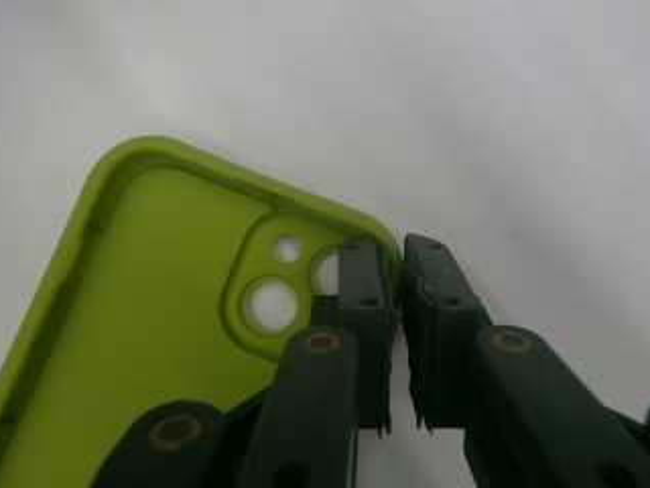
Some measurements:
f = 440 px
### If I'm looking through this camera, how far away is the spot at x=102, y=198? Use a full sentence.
Seen from the camera, the spot at x=102, y=198 lies at a depth of 0.092m.

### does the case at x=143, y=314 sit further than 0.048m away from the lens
Yes

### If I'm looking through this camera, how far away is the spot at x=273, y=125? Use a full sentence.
The distance from the camera to the spot at x=273, y=125 is 0.122m.

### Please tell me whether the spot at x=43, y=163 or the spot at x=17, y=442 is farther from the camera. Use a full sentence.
As for the spot at x=43, y=163 and the spot at x=17, y=442, the farther away is the spot at x=43, y=163.

